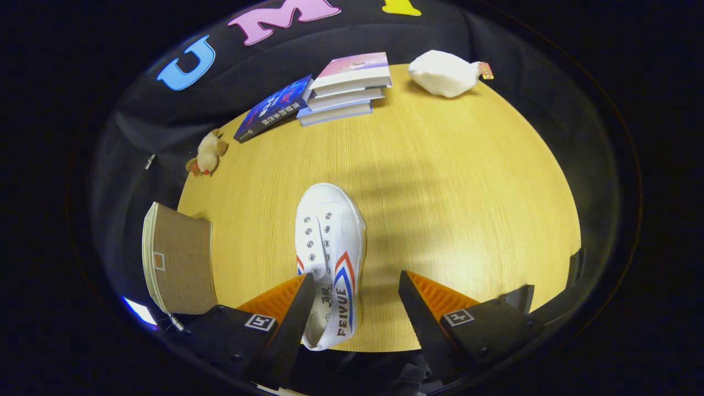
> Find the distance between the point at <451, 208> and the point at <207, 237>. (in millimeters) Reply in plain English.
approx 502 millimeters
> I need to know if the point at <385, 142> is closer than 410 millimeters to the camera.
yes
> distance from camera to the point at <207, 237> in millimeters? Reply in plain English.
I'd estimate 318 millimeters.
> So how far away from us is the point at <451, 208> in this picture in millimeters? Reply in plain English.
Roughly 212 millimeters.
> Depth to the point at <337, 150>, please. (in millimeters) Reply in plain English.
Estimated at 305 millimeters.
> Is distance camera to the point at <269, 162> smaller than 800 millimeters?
yes
